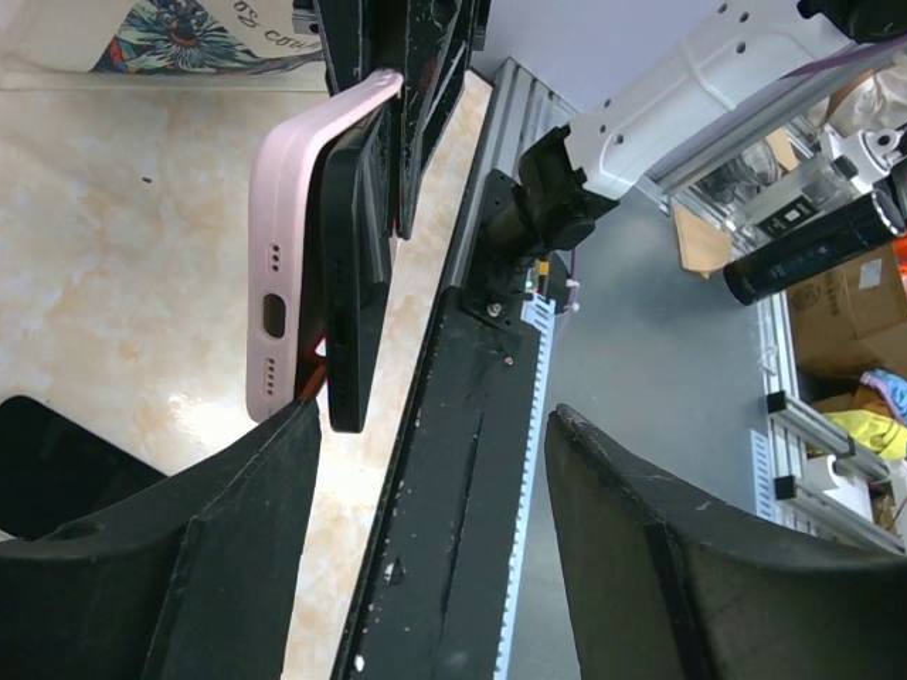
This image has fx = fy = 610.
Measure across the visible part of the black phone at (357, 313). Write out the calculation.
True size ≈ 7.4 cm
Endpoints: (357, 123), (357, 431)
Size in the image = 431 - 123 = 308 px
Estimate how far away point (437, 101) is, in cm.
23.5
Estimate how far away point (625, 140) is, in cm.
48.3
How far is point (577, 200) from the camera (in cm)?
52.5
